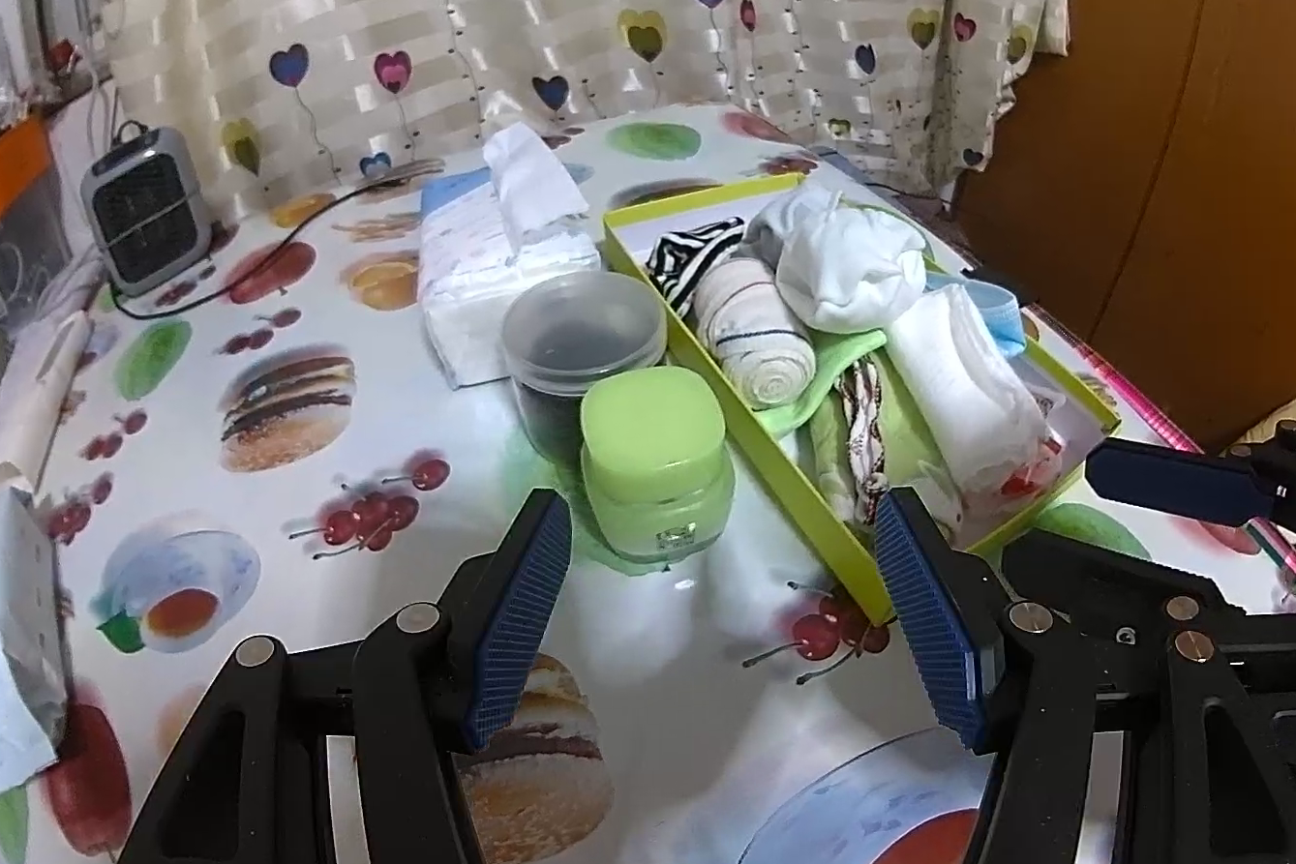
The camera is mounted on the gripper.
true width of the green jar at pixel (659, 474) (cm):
4.9
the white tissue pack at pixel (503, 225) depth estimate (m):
0.272
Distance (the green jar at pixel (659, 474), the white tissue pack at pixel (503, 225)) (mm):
157
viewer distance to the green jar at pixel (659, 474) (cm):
18.4
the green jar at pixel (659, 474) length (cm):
7.2
